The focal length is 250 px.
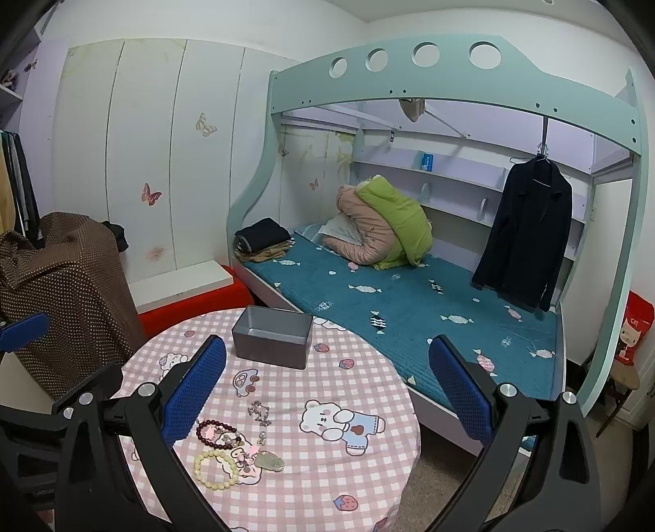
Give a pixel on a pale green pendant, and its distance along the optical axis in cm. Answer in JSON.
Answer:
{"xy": [270, 461], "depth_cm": 26.7}

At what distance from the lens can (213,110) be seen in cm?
117.6

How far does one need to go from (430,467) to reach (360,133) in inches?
93.59

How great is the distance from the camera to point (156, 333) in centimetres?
106.2

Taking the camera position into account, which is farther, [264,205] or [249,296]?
[264,205]

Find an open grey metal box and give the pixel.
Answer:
(272, 337)

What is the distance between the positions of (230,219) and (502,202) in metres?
1.674

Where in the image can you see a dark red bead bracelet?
(217,434)

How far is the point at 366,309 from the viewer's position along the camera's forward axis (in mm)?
1139

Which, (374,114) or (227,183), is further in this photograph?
(374,114)

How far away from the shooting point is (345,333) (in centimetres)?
55.6

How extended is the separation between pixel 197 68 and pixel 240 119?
467 millimetres

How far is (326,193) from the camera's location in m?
2.032

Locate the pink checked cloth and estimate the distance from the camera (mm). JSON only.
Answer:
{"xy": [348, 483], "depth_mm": 249}

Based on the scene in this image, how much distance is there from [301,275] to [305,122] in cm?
111.4

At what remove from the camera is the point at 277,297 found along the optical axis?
125.9 cm

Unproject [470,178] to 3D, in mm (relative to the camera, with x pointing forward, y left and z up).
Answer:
(1448, -975, 597)

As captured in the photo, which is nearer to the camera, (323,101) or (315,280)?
(323,101)

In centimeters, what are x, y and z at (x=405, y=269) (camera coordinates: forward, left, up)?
(156.5, -50.0, -2.3)

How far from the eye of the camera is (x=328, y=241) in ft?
5.587

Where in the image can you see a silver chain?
(260,411)

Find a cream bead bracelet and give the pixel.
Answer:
(216,469)

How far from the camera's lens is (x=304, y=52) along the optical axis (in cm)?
135.5
